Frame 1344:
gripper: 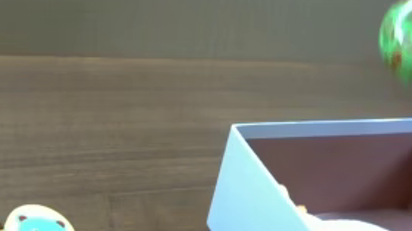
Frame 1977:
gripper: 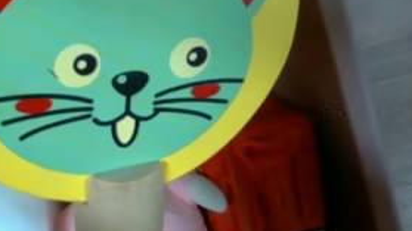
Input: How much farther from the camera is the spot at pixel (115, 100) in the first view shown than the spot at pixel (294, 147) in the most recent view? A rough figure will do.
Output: 34 centimetres
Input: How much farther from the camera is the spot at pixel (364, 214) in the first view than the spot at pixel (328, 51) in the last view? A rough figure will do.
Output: 26 centimetres
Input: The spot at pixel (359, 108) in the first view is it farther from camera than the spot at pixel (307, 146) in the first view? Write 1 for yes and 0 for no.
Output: 1
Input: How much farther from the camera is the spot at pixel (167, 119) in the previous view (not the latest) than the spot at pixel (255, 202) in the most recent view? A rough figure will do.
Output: 32 centimetres
